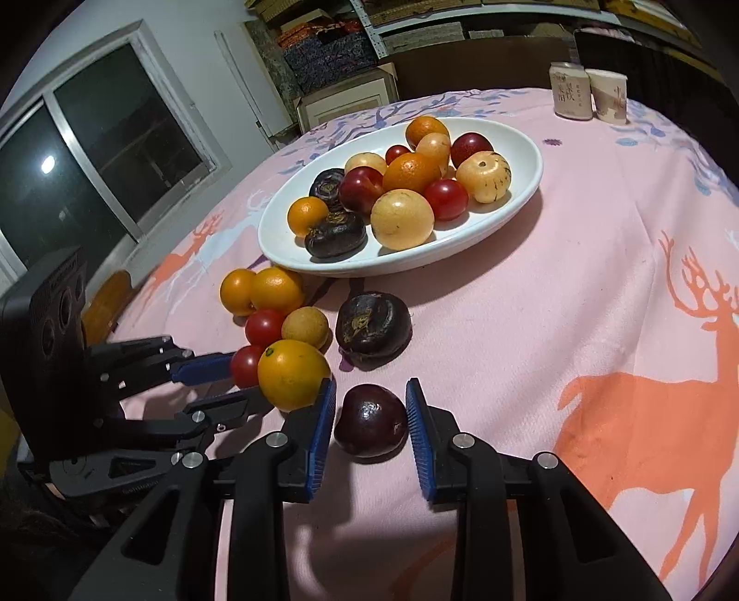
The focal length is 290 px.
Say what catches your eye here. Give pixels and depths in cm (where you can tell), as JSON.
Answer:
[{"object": "white plate", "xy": [527, 178]}, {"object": "dark plum", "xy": [371, 423], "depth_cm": 10.7}, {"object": "citrus", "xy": [293, 373], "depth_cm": 12.7}]

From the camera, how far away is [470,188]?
175 mm

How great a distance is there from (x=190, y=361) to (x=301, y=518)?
0.11m

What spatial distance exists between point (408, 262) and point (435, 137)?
0.467 ft

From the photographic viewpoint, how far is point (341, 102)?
1.19 metres

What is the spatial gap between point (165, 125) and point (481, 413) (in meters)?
1.70

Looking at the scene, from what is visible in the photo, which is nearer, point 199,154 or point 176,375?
point 176,375

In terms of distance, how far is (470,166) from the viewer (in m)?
0.17

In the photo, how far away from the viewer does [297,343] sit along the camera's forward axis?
13.6 cm

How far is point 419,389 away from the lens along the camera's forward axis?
0.363 ft

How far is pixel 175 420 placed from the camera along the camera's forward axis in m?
0.11

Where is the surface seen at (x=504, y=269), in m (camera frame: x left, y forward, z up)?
(-0.079, 0.155, 0.027)

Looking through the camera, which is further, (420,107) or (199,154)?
(199,154)

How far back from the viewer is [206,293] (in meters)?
0.27

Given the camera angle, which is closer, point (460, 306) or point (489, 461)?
point (489, 461)

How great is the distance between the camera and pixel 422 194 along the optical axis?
18.7 cm

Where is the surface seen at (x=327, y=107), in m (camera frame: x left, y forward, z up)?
(0.241, 1.236, 1.130)

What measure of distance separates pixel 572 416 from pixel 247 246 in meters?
0.33
